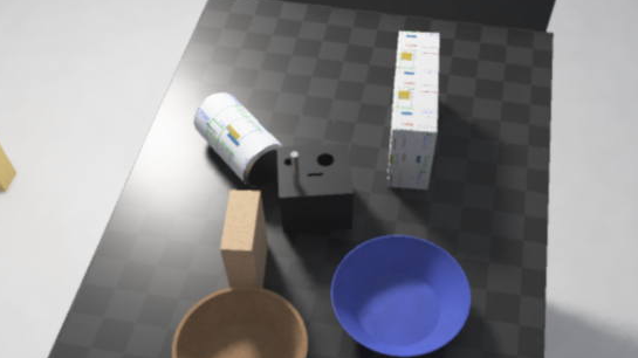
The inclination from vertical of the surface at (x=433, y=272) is 40 deg.
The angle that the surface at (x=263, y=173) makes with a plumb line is 0 deg.
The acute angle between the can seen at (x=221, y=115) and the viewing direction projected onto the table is 36 deg.
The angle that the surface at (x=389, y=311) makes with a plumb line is 90 deg.
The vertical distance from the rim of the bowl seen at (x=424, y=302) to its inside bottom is 3.7 cm.
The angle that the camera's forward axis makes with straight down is 39 deg.
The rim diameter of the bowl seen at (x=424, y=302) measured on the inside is 14.9 cm.
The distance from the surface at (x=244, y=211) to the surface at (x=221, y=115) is 18.8 cm.
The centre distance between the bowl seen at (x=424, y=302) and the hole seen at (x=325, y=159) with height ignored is 18.2 cm.
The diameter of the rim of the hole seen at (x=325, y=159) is 2.1 cm.
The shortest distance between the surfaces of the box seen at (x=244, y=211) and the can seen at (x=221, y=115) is 7.2 cm.
